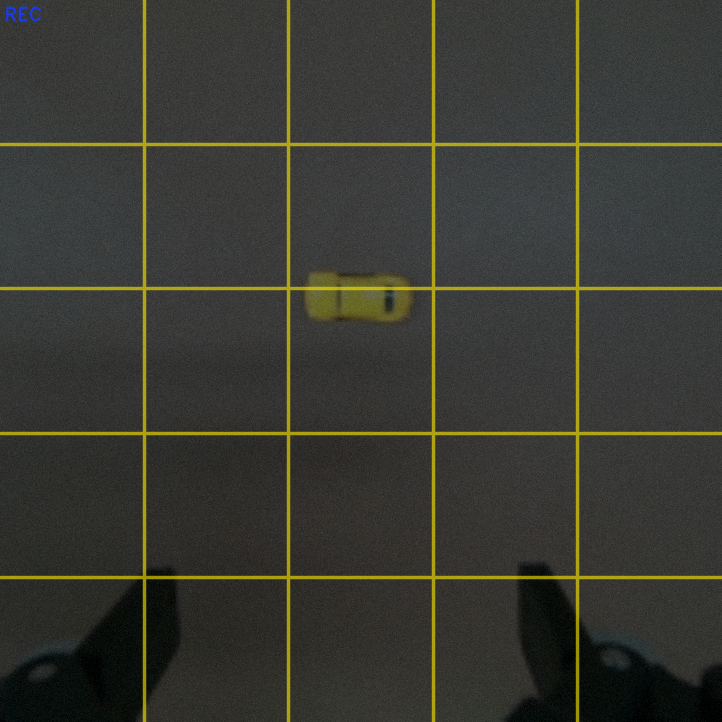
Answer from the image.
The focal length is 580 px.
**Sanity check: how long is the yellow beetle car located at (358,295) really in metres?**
0.105 m

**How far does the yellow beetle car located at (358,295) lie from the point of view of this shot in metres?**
0.556 m

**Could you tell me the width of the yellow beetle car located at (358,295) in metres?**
0.043 m

